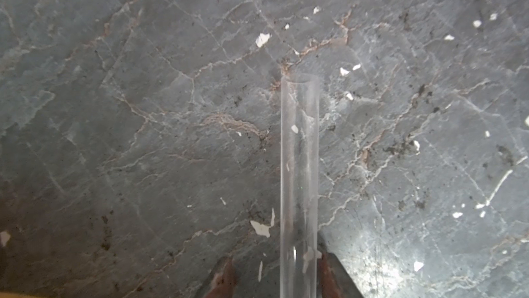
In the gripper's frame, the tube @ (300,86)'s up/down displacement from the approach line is 64mm up.
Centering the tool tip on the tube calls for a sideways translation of 10mm to the right.
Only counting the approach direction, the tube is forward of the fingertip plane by 35mm.
